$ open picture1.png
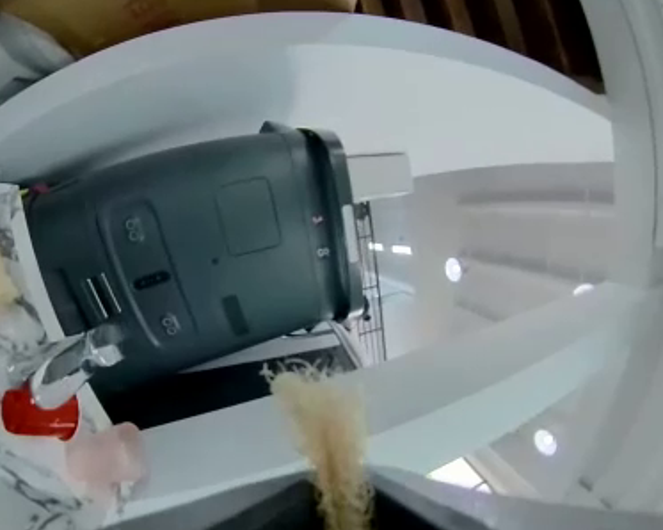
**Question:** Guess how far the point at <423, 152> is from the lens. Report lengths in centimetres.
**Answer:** 200 centimetres

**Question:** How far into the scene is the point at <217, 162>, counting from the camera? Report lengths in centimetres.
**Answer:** 63 centimetres

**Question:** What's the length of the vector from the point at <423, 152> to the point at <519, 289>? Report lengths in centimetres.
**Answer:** 438 centimetres

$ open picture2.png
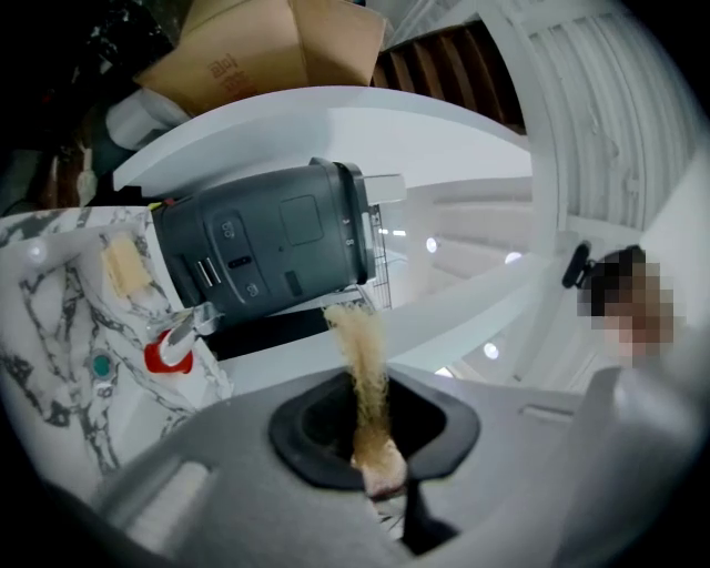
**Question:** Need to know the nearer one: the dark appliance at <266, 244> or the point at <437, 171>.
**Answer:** the dark appliance at <266, 244>

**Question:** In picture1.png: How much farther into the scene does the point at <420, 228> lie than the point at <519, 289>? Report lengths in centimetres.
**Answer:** 146 centimetres

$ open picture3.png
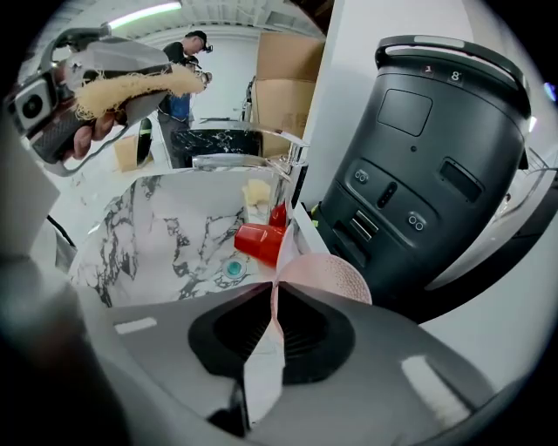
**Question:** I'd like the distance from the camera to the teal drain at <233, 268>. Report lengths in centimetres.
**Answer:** 35 centimetres

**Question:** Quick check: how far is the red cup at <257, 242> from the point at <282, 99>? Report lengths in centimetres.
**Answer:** 88 centimetres

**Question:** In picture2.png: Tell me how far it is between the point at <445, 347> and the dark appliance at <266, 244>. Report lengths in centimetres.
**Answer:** 79 centimetres

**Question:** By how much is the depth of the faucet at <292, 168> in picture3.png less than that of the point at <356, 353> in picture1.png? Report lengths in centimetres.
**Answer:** 89 centimetres

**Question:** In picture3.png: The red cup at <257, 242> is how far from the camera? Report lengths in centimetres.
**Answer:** 19 centimetres

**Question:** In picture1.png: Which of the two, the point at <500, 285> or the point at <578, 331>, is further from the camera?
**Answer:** the point at <500, 285>

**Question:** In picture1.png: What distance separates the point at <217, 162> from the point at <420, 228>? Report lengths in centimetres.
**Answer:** 616 centimetres

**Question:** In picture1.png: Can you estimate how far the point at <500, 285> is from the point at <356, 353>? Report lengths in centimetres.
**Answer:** 538 centimetres

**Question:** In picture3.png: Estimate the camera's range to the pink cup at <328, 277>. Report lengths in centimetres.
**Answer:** 13 centimetres

